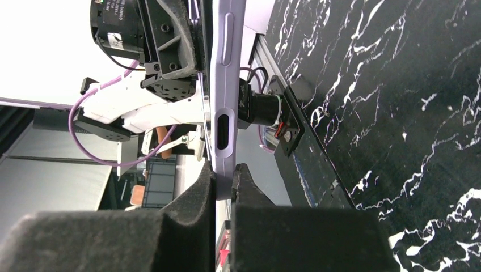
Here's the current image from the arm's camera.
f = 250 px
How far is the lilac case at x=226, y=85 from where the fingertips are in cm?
From the fingertips, the distance to the lilac case at x=226, y=85 comes to 7 centimetres.
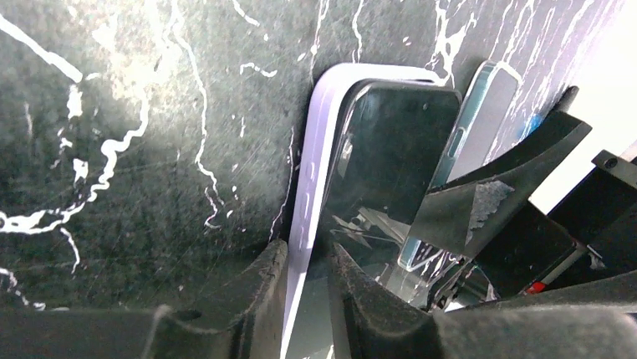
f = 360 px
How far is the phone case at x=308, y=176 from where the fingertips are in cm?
From the fingertips, the distance to the phone case at x=308, y=176 comes to 3 centimetres.
